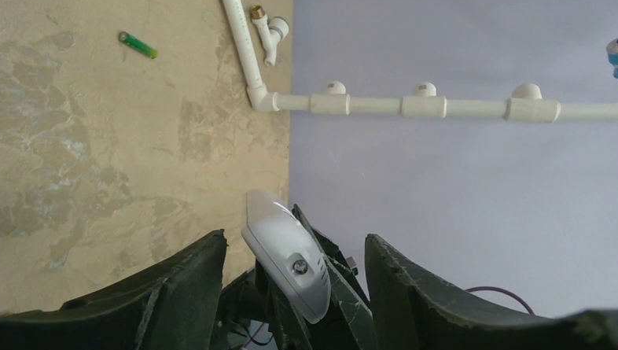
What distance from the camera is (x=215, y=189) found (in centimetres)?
51.8

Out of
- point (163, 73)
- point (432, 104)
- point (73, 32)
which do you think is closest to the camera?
point (73, 32)

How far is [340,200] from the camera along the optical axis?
2.795 ft

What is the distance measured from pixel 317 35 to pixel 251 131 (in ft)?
1.139

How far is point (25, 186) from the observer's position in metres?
0.264

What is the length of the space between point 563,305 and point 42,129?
97.5cm

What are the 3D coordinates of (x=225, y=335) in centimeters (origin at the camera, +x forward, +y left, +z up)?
(57.1, 14.3, -27.5)

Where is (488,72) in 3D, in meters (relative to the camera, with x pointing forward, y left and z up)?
(0.724, -0.389, 0.221)

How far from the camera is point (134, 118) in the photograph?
36.2 cm

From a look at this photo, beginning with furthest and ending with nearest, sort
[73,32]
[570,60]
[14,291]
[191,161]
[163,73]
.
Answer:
[570,60] > [191,161] > [163,73] > [73,32] > [14,291]

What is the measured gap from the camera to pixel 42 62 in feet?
0.891

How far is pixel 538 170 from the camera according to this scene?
724 millimetres

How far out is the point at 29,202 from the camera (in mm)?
267

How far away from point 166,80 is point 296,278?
35.8 centimetres

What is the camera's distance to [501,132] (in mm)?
734

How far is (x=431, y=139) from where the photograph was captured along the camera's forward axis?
776mm

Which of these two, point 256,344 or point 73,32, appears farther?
point 256,344

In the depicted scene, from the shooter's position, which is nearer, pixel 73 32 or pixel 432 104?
pixel 73 32

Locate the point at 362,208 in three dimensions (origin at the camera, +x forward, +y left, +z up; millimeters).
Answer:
(838, -134, -84)

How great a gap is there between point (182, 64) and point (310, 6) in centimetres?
49.4

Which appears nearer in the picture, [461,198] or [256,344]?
[256,344]

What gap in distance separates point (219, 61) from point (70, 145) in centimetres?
26.5

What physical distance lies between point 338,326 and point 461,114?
41.0 centimetres
